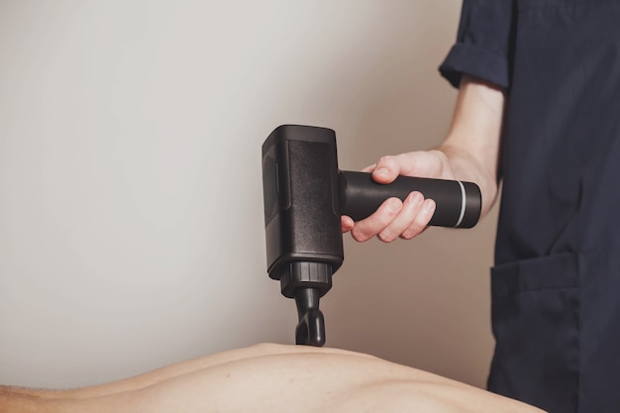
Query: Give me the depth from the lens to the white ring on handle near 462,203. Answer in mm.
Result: 1274
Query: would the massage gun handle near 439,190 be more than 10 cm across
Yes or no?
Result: No
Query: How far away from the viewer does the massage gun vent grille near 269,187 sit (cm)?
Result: 121.4
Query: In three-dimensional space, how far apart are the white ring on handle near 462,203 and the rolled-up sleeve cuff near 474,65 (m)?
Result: 0.283
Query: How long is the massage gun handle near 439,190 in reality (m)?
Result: 0.145
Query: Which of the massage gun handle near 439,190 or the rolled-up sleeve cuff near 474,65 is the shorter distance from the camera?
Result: massage gun handle
